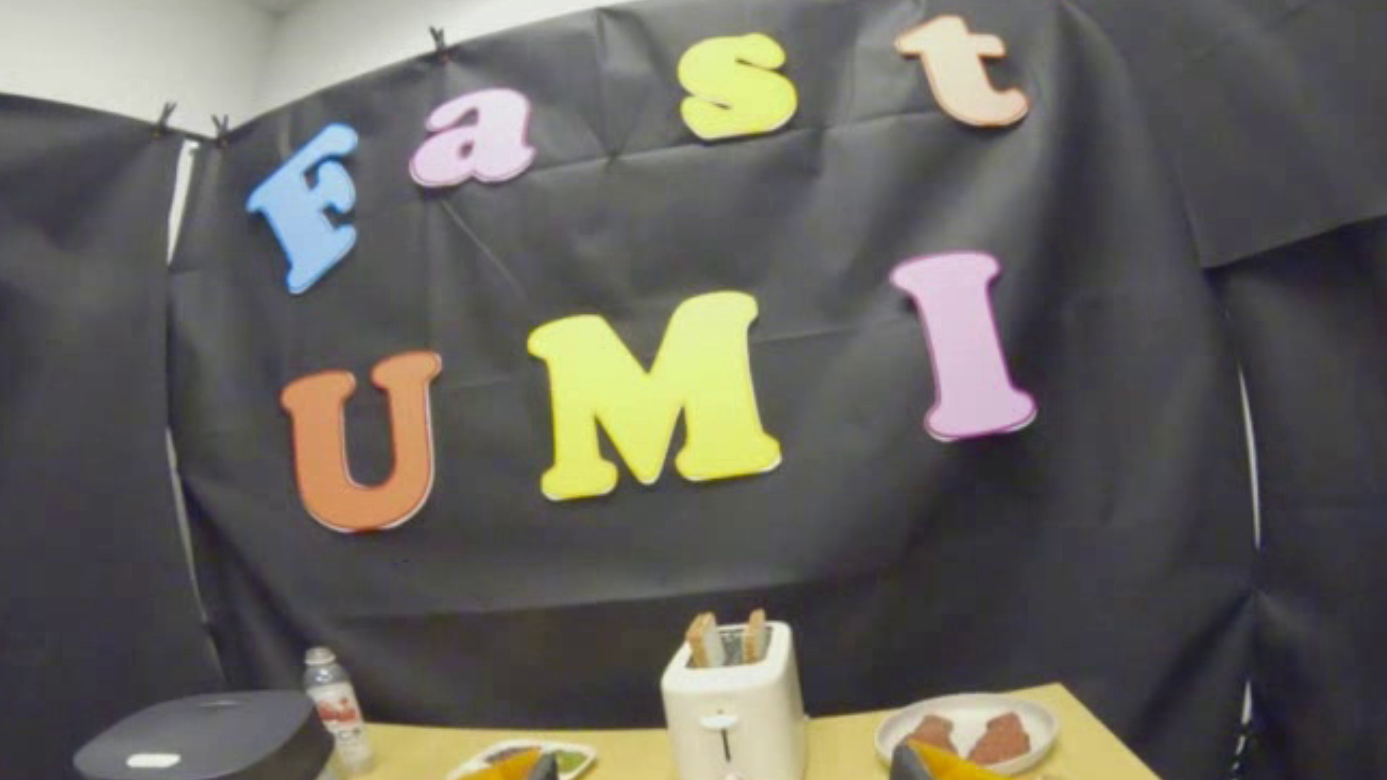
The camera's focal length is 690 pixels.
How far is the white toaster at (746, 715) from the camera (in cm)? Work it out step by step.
Physical span ≈ 13.3 cm
Opposite edges: (669, 729), (803, 706)
Span in the image = √((803 − 669)² + (729 − 706)²) = 136 px
Distance from the camera = focal length × physical span / span in the image = 690 × 13.3 / 136 = 67.5 cm
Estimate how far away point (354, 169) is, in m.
1.025
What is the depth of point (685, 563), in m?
0.966
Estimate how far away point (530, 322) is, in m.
1.002
